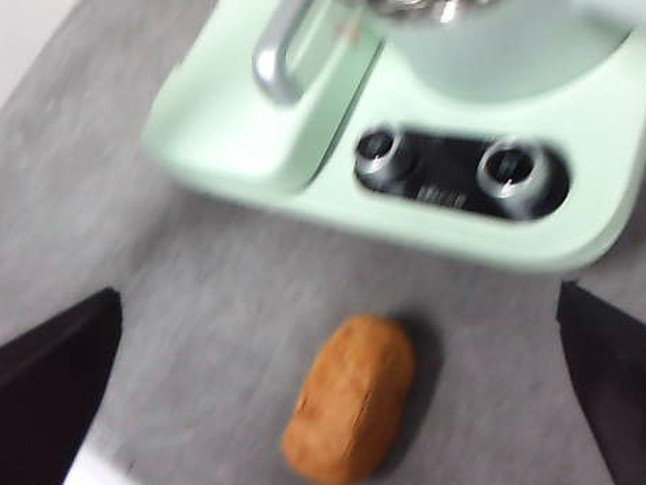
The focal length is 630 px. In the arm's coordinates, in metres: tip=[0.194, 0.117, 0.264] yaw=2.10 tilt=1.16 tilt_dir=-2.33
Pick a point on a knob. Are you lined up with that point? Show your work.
Knob: at (386, 157)
Going straight down, the gripper lands: below the picture
Offset right in the picture ≈ -0.066 m
Offset up in the picture ≈ 0.179 m
Picture right, in the arm's axes = (cos(yaw), sin(yaw)) = (cos(2.10), sin(2.10)) = (-0.505, 0.863)
Picture up, in the arm's axes = (-sin(yaw), cos(yaw)) = (-0.863, -0.505)
Move = offset right × picture right + offset up × picture up = -0.066 × (-0.505, 0.863) + 0.179 × (-0.863, -0.505) = (-0.121, -0.147) m
Target = tip + move = (0.194, 0.117) + (-0.121, -0.147) = (0.073, -0.030) m
Length of the move = √((-0.121)² + (-0.147)²) = 0.190 m
Lined up (within 0.02 m)? 0.190 ≥ 0.02, so no
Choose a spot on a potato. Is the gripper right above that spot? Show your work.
Potato: at (342, 429)
Going straight down, the gripper lands: below the picture
Offset right in the picture ≈ -0.119 m
Offset up in the picture ≈ 0.048 m
Picture right, in the arm's axes = (cos(yaw), sin(yaw)) = (cos(2.10), sin(2.10)) = (-0.505, 0.863)
Picture up, in the arm's axes = (-sin(yaw), cos(yaw)) = (-0.863, -0.505)
Move = offset right × picture right + offset up × picture up = -0.119 × (-0.505, 0.863) + 0.048 × (-0.863, -0.505) = (0.019, -0.127) m
Target = tip + move = (0.194, 0.117) + (0.019, -0.127) = (0.213, -0.010) m
Length of the move = √(0.019² + (-0.127)²) = 0.128 m
Lined up (within 0.02 m)? 0.128 ≥ 0.02, so no
